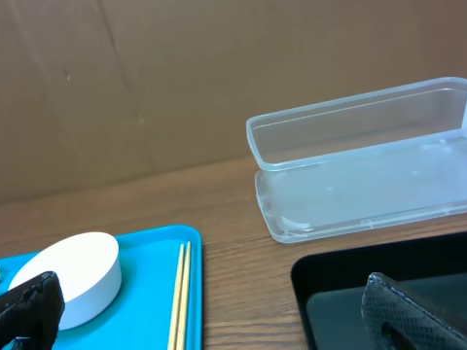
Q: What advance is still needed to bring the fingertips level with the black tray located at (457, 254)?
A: 157 mm.
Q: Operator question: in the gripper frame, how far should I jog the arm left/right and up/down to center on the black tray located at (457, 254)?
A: 222 mm right and 113 mm down.
